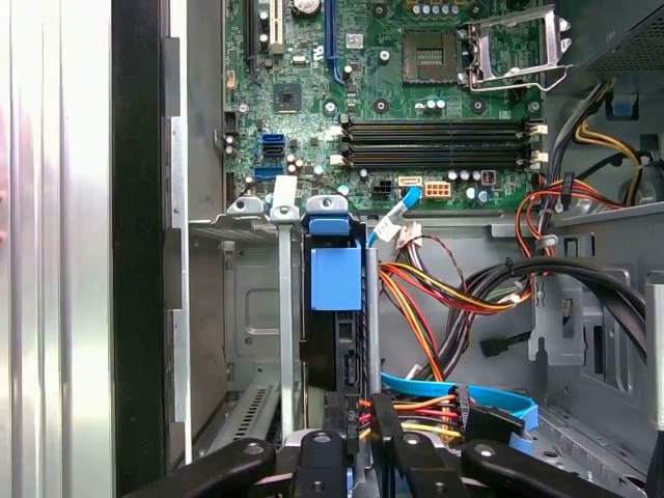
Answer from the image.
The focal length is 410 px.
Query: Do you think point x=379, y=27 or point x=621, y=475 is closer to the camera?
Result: point x=621, y=475
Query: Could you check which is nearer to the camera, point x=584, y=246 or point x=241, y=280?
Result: point x=584, y=246
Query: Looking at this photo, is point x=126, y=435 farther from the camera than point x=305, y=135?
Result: no
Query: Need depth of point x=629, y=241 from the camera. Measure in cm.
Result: 22.8 centimeters
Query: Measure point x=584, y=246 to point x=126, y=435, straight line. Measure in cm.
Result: 28.0 centimeters
